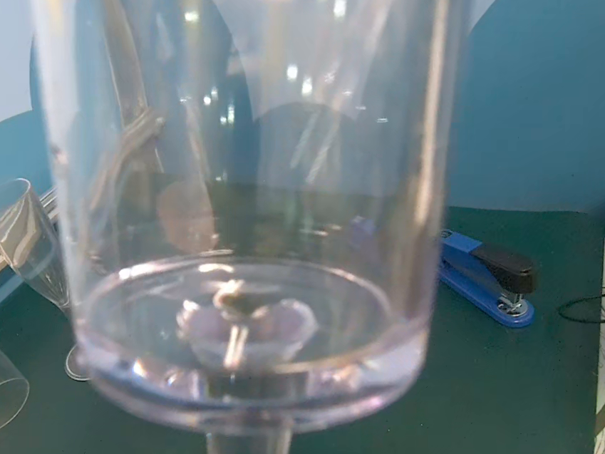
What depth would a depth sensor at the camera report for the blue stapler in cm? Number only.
52.2
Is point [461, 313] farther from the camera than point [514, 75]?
No.
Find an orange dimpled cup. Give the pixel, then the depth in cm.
Not found.
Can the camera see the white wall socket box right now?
No.
